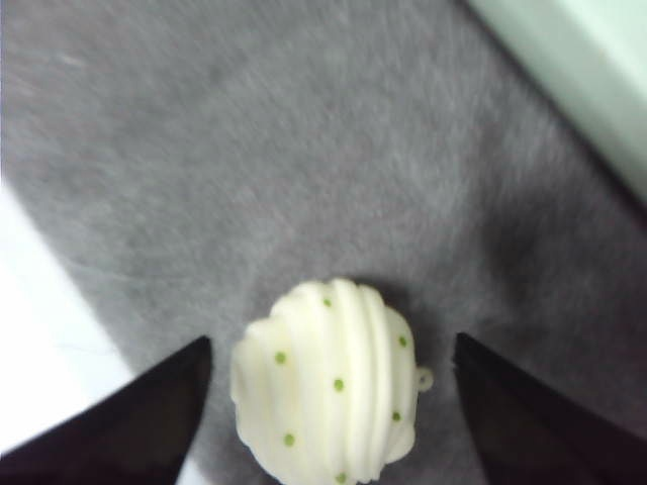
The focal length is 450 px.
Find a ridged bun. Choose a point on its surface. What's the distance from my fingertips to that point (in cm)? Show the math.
Where the fingertips would meet: at (335, 350), depth ≈ 12.3 cm
Ridged bun: at (330, 378), depth ≈ 11.4 cm
Ahead = object depth − fingertip depth = 11.4 − 12.3 = -0.9 cm
Right of the fingertips ≈ -0.1 cm
Down from the fingertips ≈ 0.5 cm
Total distance = √(ahead² + right² + down²) = √((-0.9)² + (-0.1)² + 0.5²) = 1.0 cm
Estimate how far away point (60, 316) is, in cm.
15.0
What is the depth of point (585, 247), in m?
0.144
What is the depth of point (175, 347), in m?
0.147
